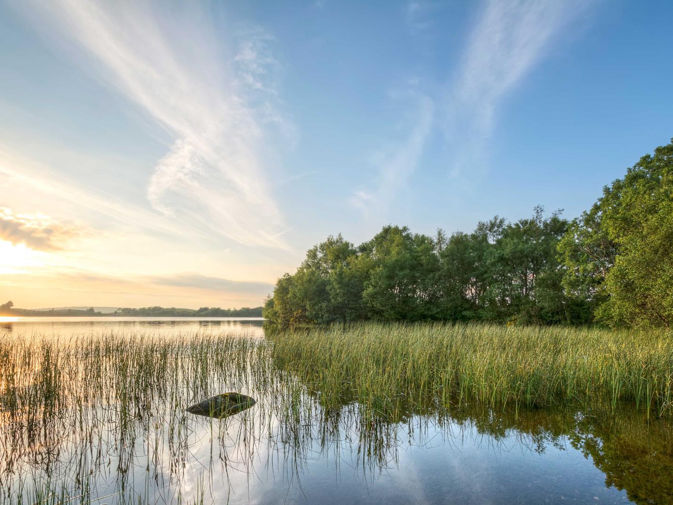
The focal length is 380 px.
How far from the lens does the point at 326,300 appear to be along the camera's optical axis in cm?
3131

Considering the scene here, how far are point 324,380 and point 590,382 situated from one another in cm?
518

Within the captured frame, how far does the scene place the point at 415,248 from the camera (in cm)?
3401

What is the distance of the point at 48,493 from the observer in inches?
132

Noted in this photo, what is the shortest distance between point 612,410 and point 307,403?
16.7ft

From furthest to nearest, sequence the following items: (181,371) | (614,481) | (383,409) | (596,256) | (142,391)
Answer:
(596,256) → (181,371) → (142,391) → (383,409) → (614,481)

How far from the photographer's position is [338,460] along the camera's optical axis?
469 centimetres

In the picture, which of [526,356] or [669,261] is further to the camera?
[669,261]

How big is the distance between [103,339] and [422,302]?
2357 cm

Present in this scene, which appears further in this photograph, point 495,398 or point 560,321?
point 560,321

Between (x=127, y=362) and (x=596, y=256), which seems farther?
(x=596, y=256)

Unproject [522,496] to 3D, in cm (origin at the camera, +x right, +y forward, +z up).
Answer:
(186, 391, -245)

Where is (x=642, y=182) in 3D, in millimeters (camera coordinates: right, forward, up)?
(13958, 17994, 3180)

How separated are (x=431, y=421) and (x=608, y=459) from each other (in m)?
2.29

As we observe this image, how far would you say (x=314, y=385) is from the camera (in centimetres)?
826

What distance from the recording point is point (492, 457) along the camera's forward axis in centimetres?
480

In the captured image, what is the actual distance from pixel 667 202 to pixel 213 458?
17.2 meters

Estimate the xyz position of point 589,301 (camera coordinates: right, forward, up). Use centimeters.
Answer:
(1581, 2456, -310)

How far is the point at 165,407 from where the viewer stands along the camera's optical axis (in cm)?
662

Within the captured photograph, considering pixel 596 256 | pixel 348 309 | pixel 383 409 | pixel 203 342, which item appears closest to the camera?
pixel 383 409

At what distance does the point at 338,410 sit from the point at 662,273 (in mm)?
13771

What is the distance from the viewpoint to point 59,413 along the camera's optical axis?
603cm

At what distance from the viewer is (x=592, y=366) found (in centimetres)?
774
